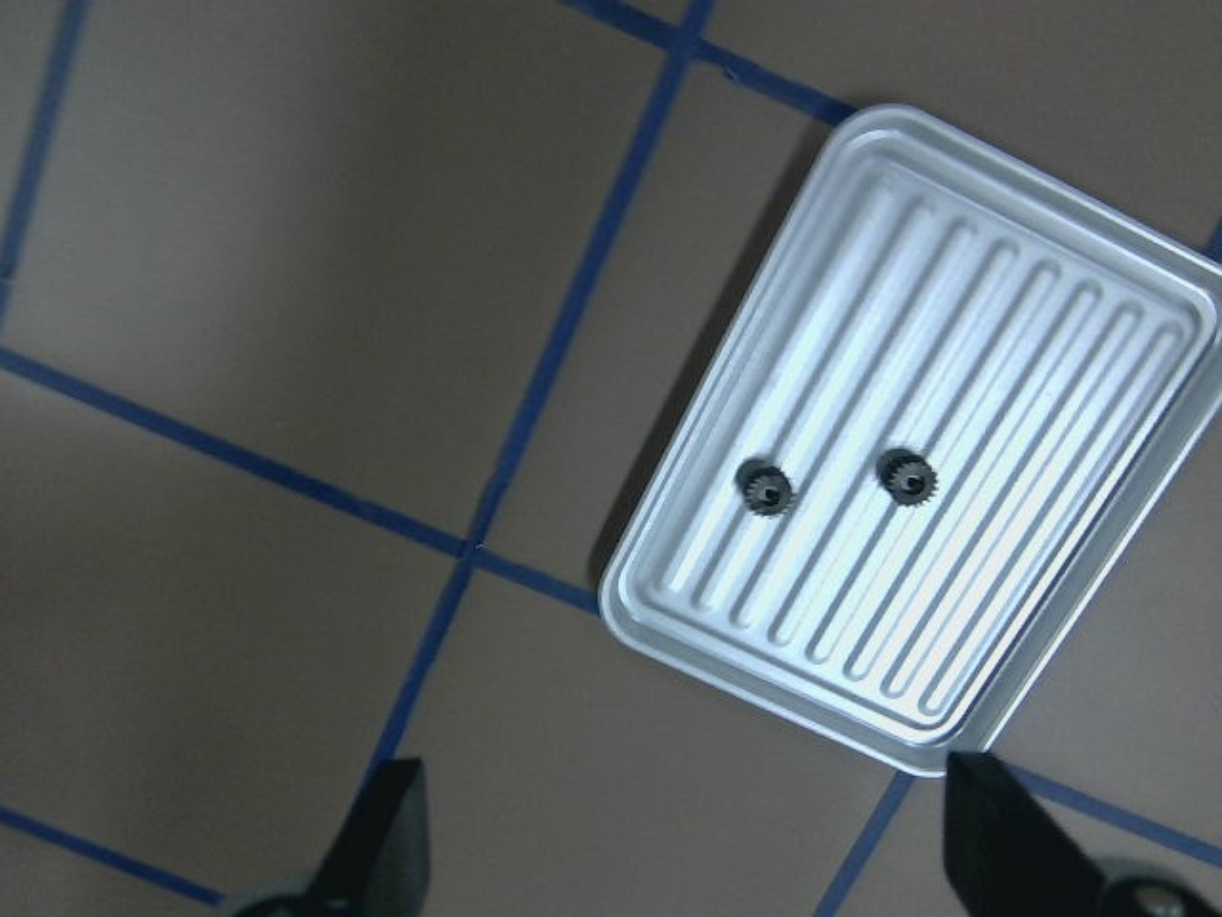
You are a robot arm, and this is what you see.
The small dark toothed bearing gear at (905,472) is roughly 20 mm across.
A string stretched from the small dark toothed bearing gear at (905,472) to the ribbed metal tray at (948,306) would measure 73 mm.
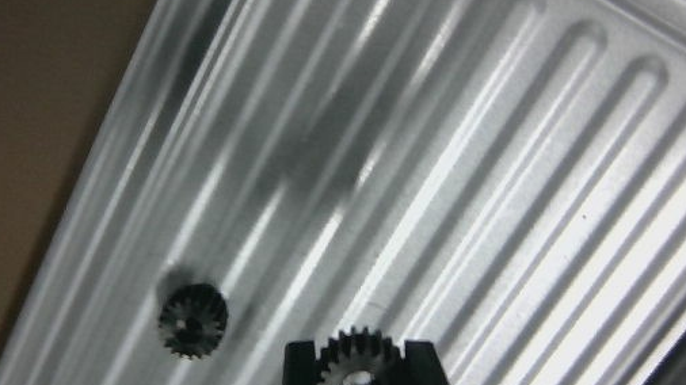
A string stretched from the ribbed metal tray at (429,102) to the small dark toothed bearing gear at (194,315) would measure 98 mm.
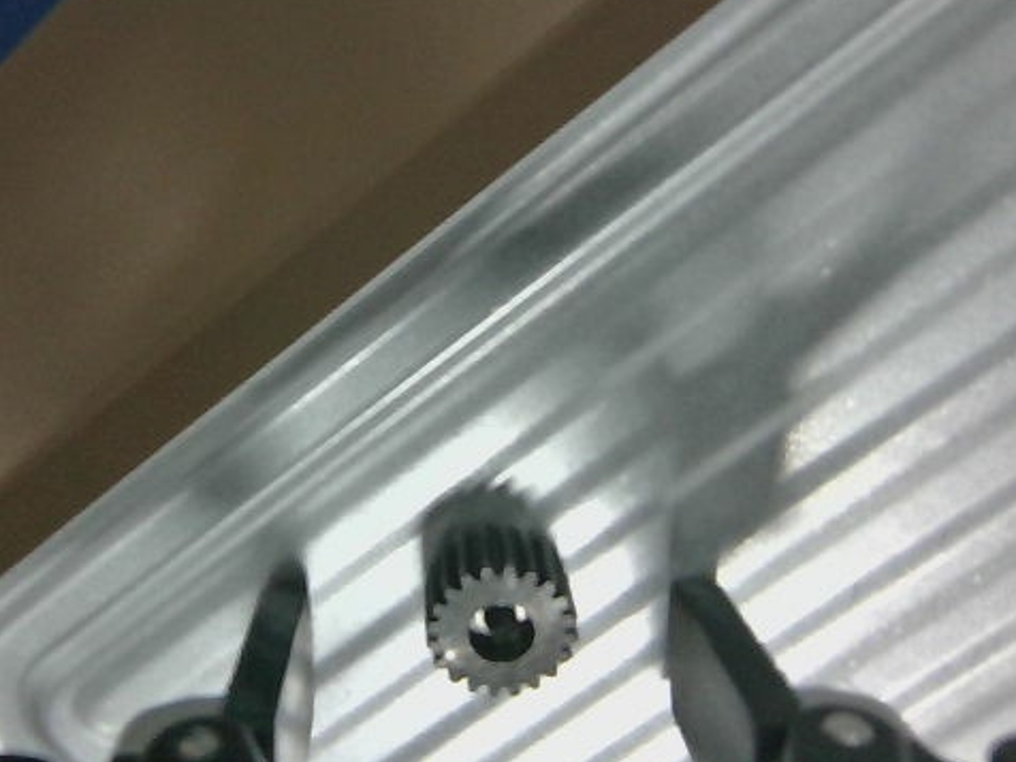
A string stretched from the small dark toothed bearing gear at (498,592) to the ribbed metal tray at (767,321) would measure 54 mm.
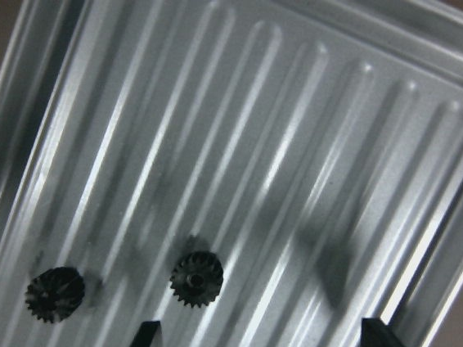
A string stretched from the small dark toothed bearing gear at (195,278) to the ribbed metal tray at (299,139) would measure 72 mm.
